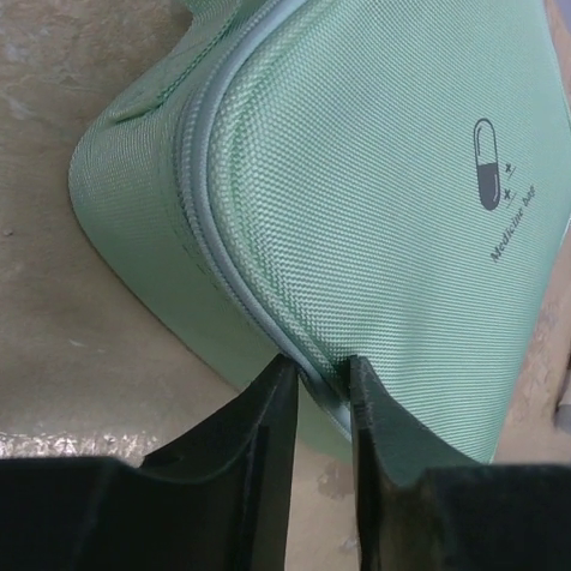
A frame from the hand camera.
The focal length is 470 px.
**Question:** After a 5.6 centimeters push forward along its pointing axis, is the end effector still shy of the mint-green woven-fabric zip case at (336,180)?
**Answer:** No.

**Question:** Could you tell me how far to the left or right the mint-green woven-fabric zip case at (336,180) is from the fingers?
**Answer:** Right by 0.5 centimeters.

